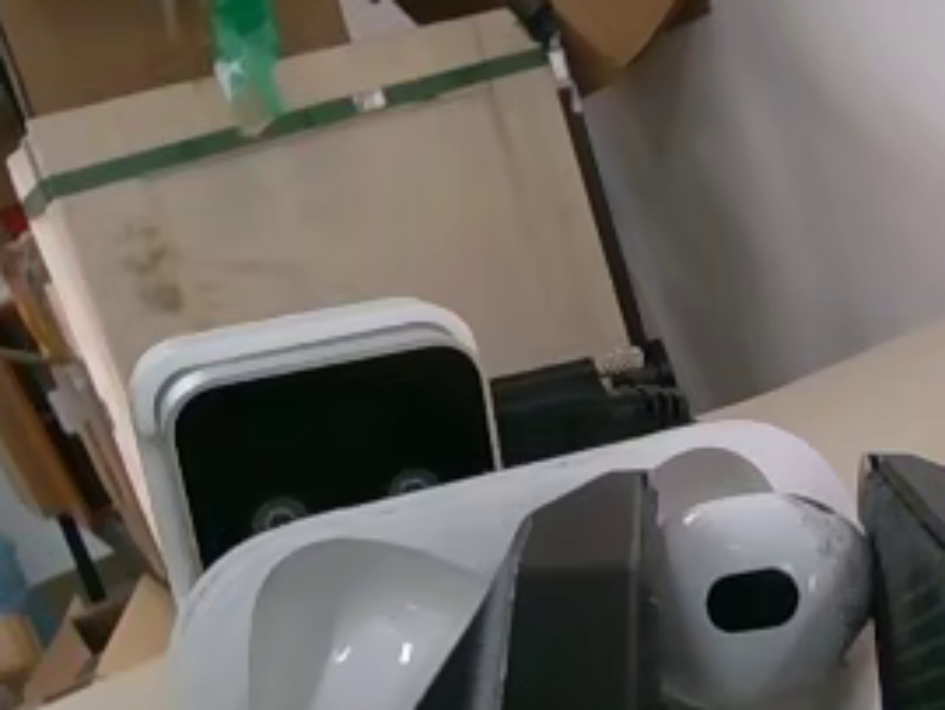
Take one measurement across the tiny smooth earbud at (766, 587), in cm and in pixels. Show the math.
Physical span: about 1.3 cm
Opposite edges: (766, 494), (766, 694)
Span in pixels = 694 - 494 = 200 px
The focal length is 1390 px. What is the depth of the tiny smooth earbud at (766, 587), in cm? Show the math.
Depth = focal length * physical span / span in pixels = 1390 * 1.3 / 200 = 9.0 cm
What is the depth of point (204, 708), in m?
0.108
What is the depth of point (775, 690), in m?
0.093
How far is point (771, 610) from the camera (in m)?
0.092
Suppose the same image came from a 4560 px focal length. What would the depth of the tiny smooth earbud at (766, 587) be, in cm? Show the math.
Depth = focal length * physical span / span in pixels = 4560 * 1.3 / 200 = 29.6 cm
